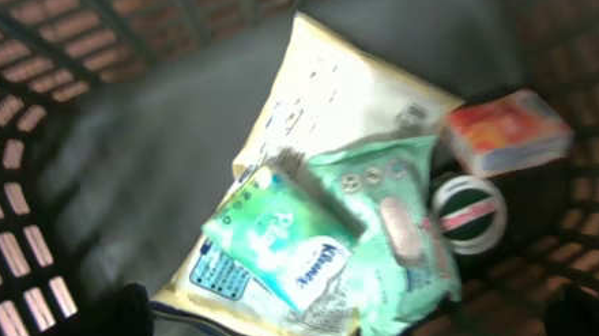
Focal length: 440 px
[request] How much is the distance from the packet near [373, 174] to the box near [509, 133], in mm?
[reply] Around 101 millimeters, point to point.
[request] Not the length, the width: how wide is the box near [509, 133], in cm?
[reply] About 5.3 centimeters.
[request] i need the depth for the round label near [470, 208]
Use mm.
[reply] Roughly 317 millimeters.
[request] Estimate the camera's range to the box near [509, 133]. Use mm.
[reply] Depth: 303 millimeters.
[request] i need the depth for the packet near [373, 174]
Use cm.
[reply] Maybe 28.0 centimeters.
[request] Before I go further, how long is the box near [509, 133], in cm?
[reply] It comes to about 8.1 centimeters.
